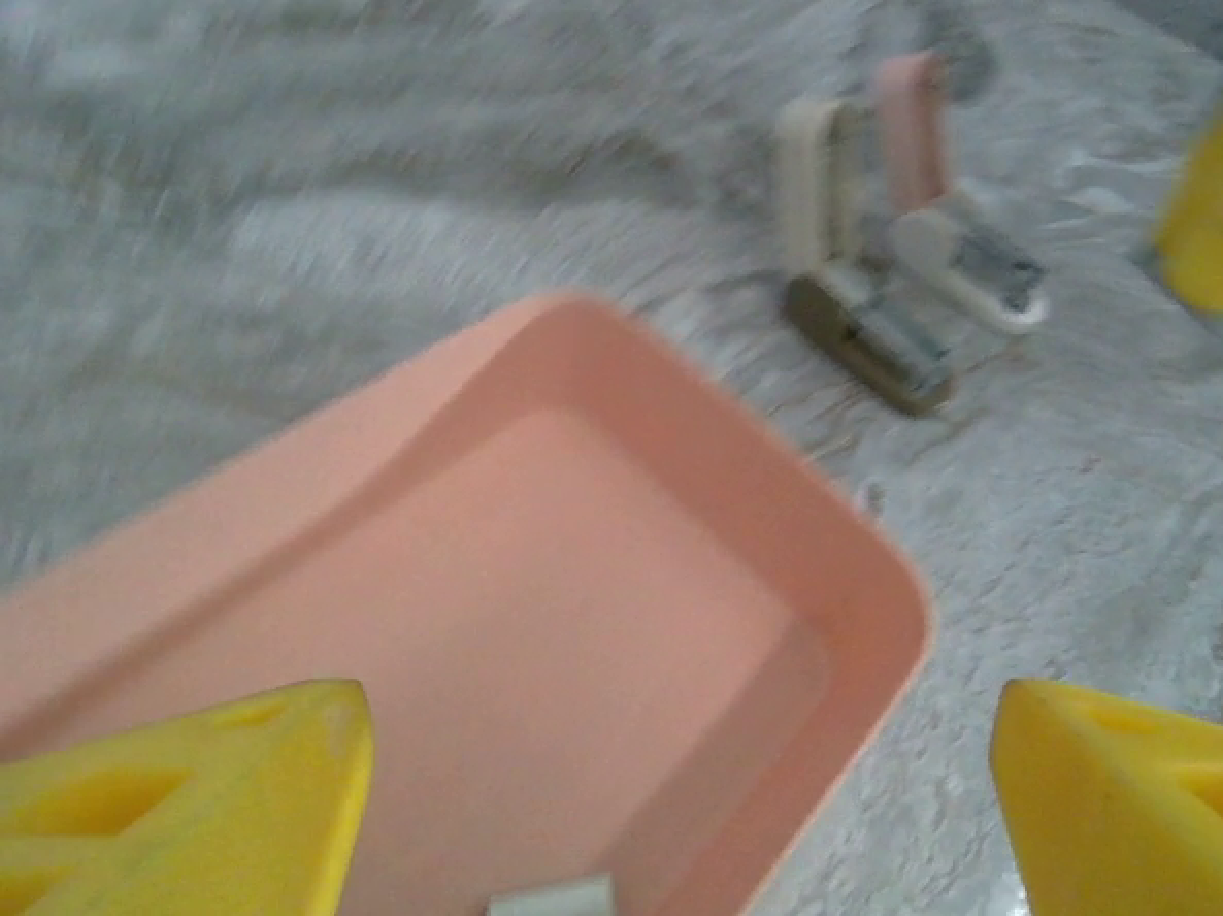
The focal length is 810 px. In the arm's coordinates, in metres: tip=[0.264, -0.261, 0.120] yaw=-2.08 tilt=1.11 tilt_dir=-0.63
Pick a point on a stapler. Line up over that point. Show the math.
Stapler: at (836, 306)
Where the gripper would land: (574, 868)
Error right in the image ≈ 0.074 m
Error up in the image ≈ 0.166 m
Image right, in the arm's axes = (cos(yaw), sin(yaw)) = (cos(-2.08), sin(-2.08)) = (-0.487, -0.873)
Image up, in the arm's axes = (-sin(yaw), cos(yaw)) = (0.873, -0.487)
Move = error right × image right + error up × image up = 0.074 × (-0.487, -0.873) + 0.166 × (0.873, -0.487) = (0.109, -0.145) m
Target = tip + move = (0.264, -0.261) + (0.109, -0.145) = (0.373, -0.406) m
Distance to move = √(0.109² + (-0.145)²) = 0.181 m
Already lined up (within 0.02 m)? 0.181 ≥ 0.02, so no
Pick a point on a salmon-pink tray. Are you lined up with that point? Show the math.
Salmon-pink tray: at (621, 628)
Where the gripper would land: (574, 868)
Error right in the image ≈ 0.009 m
Error up in the image ≈ 0.055 m
Image right, in the arm's axes = (cos(yaw), sin(yaw)) = (cos(-2.08), sin(-2.08)) = (-0.487, -0.873)
Image up, in the arm's axes = (-sin(yaw), cos(yaw)) = (0.873, -0.487)
Move = error right × image right + error up × image up = 0.009 × (-0.487, -0.873) + 0.055 × (0.873, -0.487) = (0.044, -0.035) m
Target = tip + move = (0.264, -0.261) + (0.044, -0.035) = (0.308, -0.296) m
Distance to move = √(0.044² + (-0.035)²) = 0.056 m
Lined up (within 0.02 m)? 0.056 ≥ 0.02, so no
